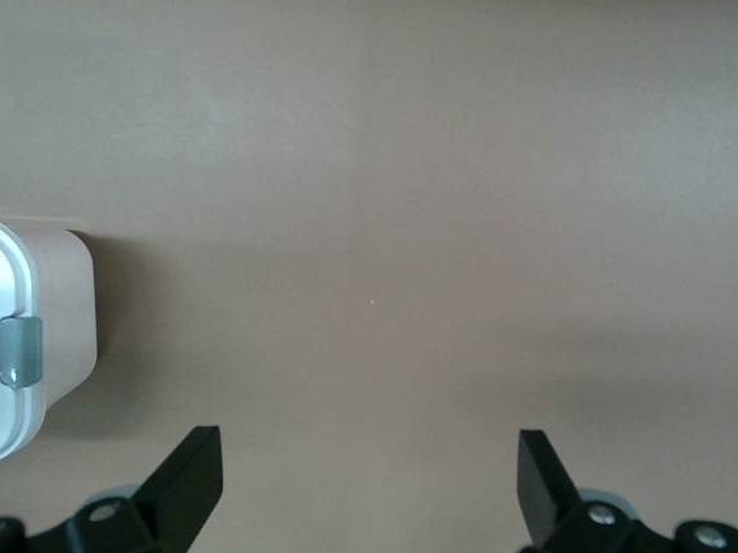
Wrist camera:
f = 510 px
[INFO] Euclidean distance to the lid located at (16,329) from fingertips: 44.9 centimetres
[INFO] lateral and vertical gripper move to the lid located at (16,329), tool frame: left 34.2 centimetres and down 3.7 centimetres
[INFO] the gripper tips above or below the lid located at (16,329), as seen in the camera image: below
